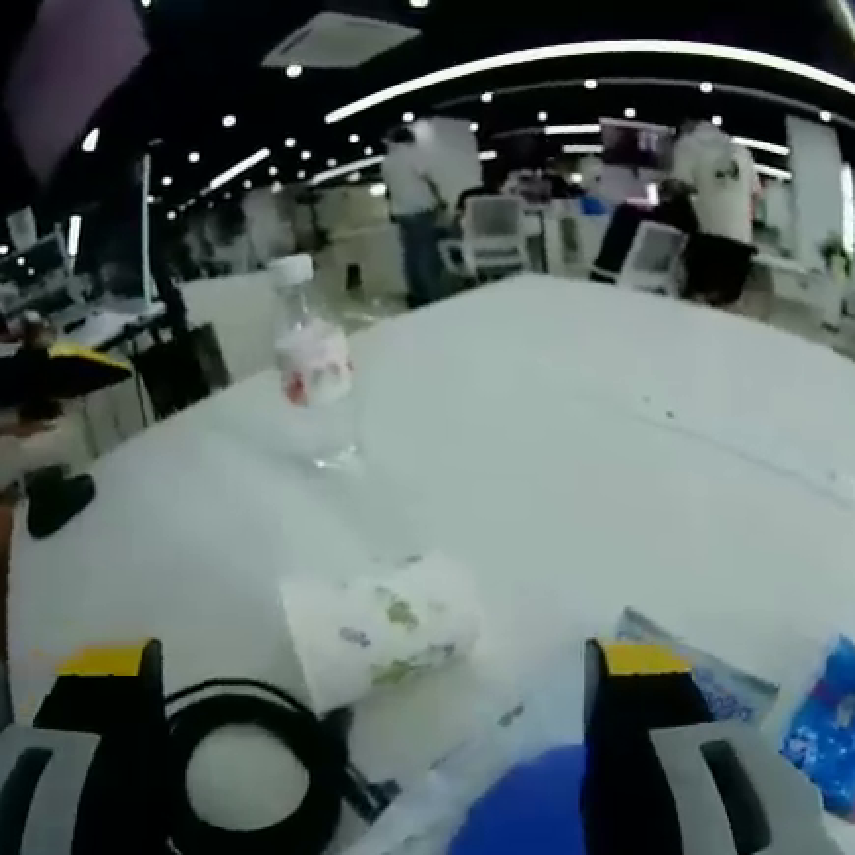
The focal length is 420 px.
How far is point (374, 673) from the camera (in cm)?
15.0
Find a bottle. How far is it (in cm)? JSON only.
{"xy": [311, 344], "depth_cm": 29.6}
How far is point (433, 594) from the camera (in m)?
0.167
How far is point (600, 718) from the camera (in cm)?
6.6
